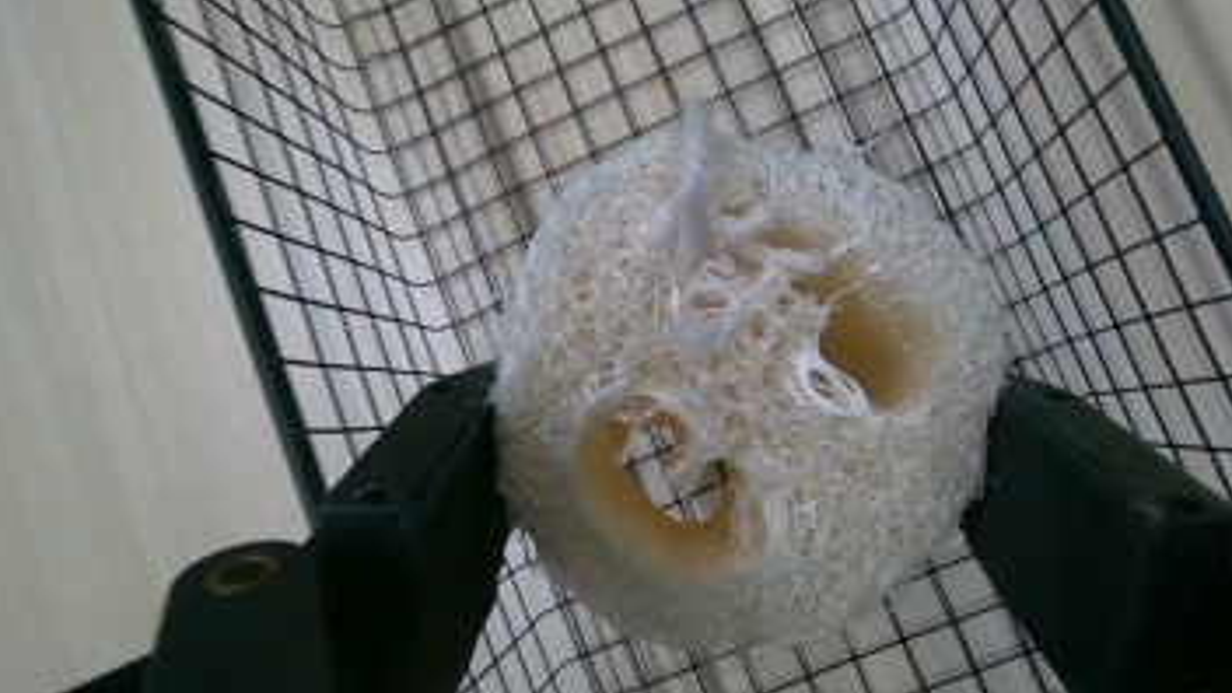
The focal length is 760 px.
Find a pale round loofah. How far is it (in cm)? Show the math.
Pixel: (754, 313)
Endpoints: (672, 638), (815, 155)
Apparent size = sqrt((815 - 672)**2 + (638 - 155)**2) = 504 px
Real size ~ 5.1 cm
Depth = focal length * real size / apparent size = 760 * 5.1 / 504 = 7.7 cm
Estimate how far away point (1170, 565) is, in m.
0.063
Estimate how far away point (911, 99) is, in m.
0.191
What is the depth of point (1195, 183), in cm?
11.4
